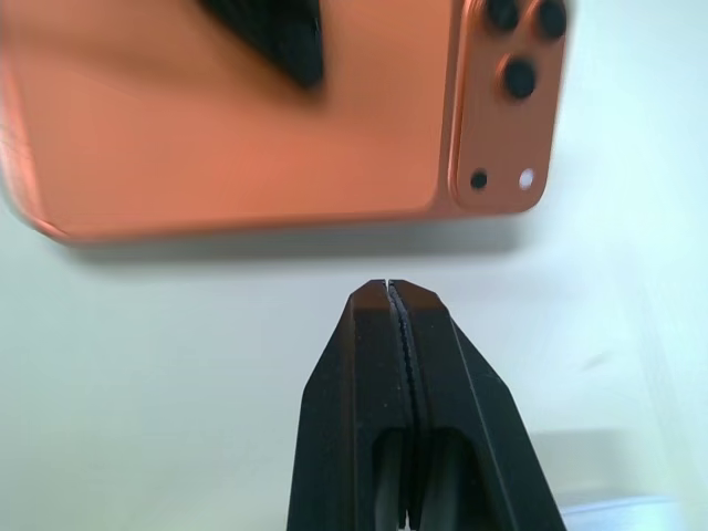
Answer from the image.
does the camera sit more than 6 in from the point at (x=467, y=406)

No

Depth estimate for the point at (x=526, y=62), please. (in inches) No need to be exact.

5 in or so.

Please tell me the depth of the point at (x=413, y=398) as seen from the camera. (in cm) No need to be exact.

Depth: 6 cm.

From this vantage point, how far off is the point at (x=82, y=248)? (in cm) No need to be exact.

Maybe 14 cm.

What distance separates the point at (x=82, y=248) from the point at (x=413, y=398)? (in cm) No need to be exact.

About 12 cm apart.

